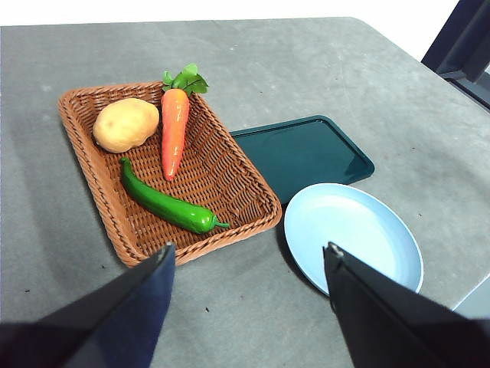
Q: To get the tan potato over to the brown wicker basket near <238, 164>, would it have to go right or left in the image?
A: right
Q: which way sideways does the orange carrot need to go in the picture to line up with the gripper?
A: right
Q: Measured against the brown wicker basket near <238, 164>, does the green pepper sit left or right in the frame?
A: left
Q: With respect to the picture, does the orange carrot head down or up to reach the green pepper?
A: down
